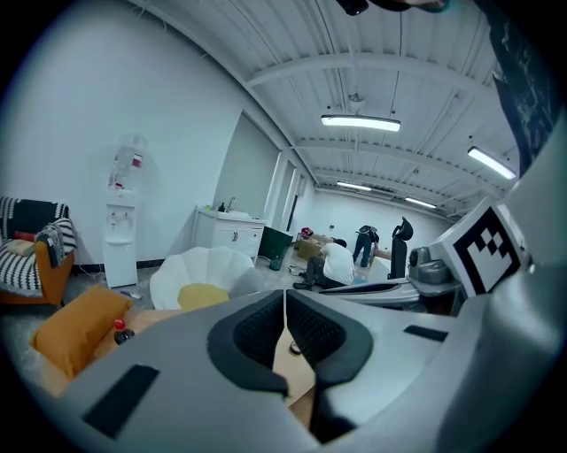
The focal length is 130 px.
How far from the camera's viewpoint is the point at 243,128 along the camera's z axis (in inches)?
73.69

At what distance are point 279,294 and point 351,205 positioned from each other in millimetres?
4959

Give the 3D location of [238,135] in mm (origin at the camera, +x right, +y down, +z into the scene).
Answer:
(-718, -1463, 1848)

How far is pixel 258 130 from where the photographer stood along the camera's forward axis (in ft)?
7.125

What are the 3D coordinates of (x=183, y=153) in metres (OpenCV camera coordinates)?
(-1.124, -0.829, 1.193)

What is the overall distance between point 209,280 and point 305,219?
4.122m

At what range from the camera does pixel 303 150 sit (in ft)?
11.049

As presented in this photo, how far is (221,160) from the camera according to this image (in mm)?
1659

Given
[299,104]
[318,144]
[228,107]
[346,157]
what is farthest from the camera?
[346,157]

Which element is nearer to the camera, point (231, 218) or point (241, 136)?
point (231, 218)

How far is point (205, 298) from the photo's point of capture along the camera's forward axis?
836 millimetres

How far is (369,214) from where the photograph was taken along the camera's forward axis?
4.161 m

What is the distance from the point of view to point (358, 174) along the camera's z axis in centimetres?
376.9

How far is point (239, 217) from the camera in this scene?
1.631 meters

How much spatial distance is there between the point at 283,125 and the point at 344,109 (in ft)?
3.981

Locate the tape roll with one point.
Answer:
[295,349]

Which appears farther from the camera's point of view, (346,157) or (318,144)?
(346,157)

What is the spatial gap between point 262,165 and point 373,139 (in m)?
2.301
